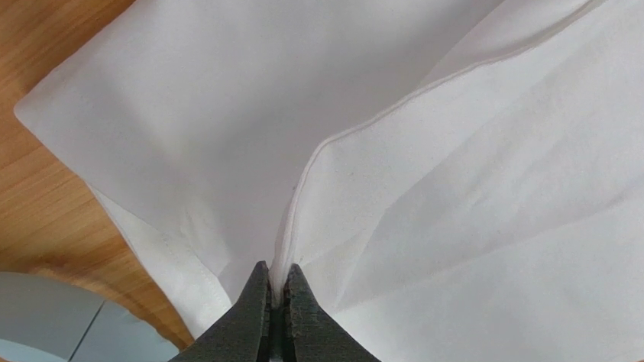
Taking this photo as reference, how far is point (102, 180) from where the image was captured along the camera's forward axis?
0.586ft

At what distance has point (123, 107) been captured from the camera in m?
0.17

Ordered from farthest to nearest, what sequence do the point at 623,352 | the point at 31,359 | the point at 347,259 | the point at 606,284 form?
the point at 623,352 > the point at 606,284 > the point at 347,259 > the point at 31,359

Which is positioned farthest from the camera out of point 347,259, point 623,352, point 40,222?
point 623,352

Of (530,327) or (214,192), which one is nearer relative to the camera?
(214,192)

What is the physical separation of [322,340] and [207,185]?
0.378 ft

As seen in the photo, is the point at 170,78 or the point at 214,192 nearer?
the point at 170,78

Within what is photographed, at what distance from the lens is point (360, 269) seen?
0.22 metres

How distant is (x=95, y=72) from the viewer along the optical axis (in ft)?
0.53

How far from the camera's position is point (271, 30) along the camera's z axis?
17.0 cm

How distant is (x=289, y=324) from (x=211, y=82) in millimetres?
104

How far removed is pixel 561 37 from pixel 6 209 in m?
0.22

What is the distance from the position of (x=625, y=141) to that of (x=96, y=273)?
22.8 centimetres

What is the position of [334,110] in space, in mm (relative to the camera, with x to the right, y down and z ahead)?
(4, -26, 187)

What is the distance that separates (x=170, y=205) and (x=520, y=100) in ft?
0.47

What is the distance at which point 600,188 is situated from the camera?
0.743 ft

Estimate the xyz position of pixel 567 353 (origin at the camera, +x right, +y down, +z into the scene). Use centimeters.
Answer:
(13.4, 9.5, 27.6)

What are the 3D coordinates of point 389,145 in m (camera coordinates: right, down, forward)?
(0.026, -0.013, 0.197)

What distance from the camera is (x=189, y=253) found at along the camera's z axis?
20.1 cm

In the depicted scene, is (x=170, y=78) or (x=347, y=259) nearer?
(x=170, y=78)

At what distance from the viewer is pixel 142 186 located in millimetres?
183

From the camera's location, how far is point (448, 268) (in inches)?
9.13

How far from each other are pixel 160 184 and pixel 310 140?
6.0cm
